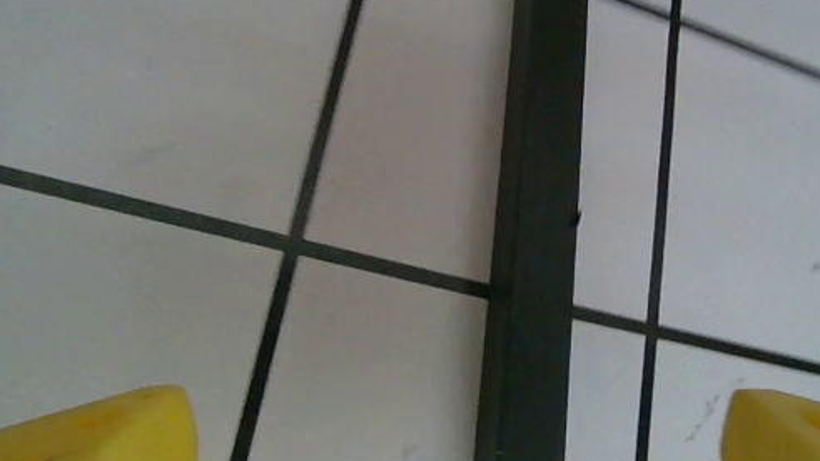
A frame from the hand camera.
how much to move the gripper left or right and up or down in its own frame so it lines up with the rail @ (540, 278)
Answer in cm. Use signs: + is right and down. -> 2.1, 2.4
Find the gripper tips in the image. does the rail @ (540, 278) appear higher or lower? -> higher
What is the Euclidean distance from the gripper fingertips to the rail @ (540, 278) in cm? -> 7.7
